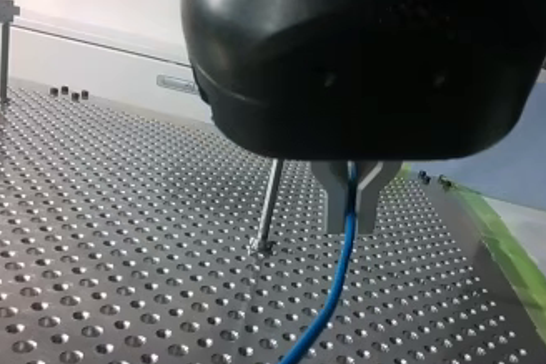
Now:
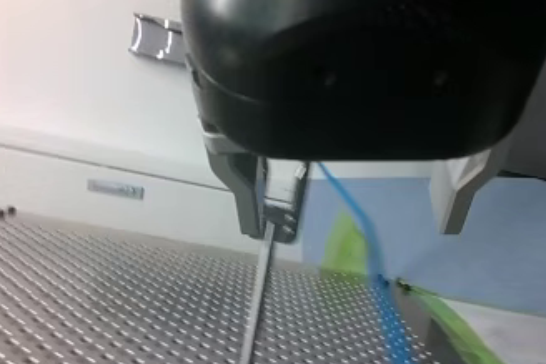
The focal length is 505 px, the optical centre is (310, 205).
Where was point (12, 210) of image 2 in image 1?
[85, 93]
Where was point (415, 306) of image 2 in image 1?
[451, 200]
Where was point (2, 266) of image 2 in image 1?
[80, 141]
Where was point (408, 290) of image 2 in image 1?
[449, 186]
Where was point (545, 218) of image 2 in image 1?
out of view
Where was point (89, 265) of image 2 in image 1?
[153, 145]
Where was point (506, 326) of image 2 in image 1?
[541, 223]
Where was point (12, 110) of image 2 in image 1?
[87, 5]
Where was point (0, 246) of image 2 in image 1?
[79, 126]
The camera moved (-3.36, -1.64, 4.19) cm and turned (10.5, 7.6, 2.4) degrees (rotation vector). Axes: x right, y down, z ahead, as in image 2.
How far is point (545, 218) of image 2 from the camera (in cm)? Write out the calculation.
In image 1: out of view, so can't triangulate
Depth by eye ≈ 109.5 cm
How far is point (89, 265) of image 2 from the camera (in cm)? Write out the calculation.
In image 1: (153, 145)
Lens distortion: small
Corrected for the turn = (153, 145) rotated by (-10.5, -7.6, -2.4) degrees = (76, 246)
Disparity in y = 246 − 265 = -19 px
Pixels from centre = 246 − 205 = 41 px
Depth = (focal length × move down − pixels from centre × move ahead) ÷ disparity = (505 × (-1.64) − 41 × 4.19) ÷ (-19) = (-828.2 − 171.79) ÷ (-19) = -999.99 ÷ (-19) = 52.6 cm
